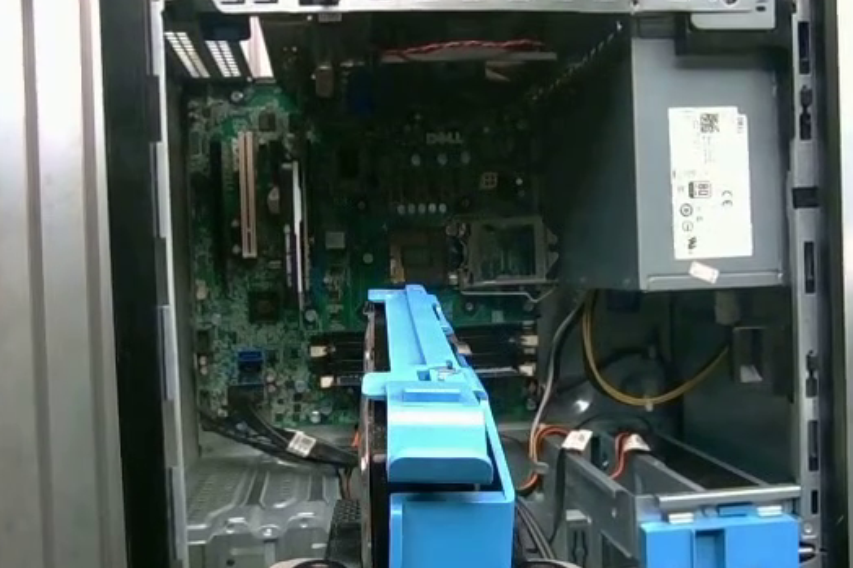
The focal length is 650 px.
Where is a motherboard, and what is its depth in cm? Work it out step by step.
Position in the image: (321, 209)
Opposite edges: (192, 257), (552, 245)
Size in the image = sqrt((552 - 192)^2 + (257 - 245)^2) = 360 px
Real size: about 24.9 cm
Distance from the camera = focal length * real size / size in the image = 650 * 24.9 / 360 = 45.0 cm
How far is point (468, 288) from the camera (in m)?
0.46
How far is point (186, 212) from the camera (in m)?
0.45
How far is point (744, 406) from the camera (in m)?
0.39
